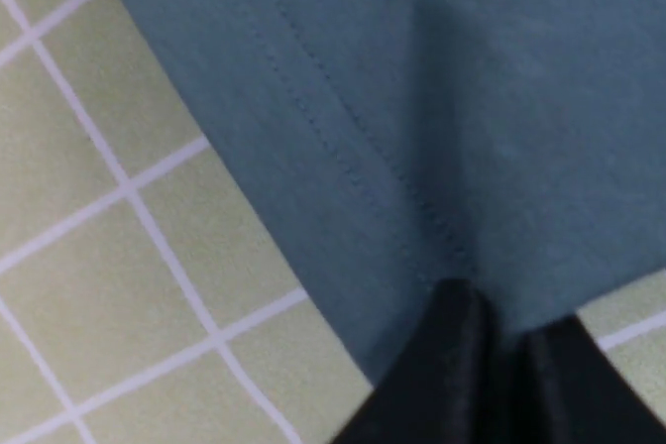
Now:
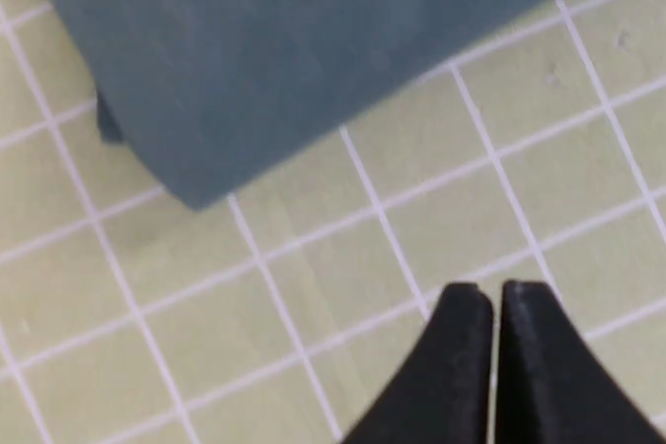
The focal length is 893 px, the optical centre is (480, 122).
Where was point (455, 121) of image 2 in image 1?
out of view
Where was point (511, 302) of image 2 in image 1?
on the gripper
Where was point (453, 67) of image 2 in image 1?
out of view
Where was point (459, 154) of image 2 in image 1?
out of view
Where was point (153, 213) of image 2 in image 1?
out of view
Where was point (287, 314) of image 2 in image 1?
out of view
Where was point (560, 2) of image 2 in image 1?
out of view
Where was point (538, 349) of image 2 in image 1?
on the gripper
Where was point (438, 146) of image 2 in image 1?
out of view
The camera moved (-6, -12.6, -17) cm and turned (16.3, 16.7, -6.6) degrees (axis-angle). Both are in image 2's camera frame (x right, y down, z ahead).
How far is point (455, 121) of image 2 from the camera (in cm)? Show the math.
Match in image 1: out of view, so can't triangulate
Depth ≈ 33.6 cm
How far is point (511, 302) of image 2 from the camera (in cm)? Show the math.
Match in image 1: it moves with the camera, so can't triangulate
Depth ≈ 10.9 cm
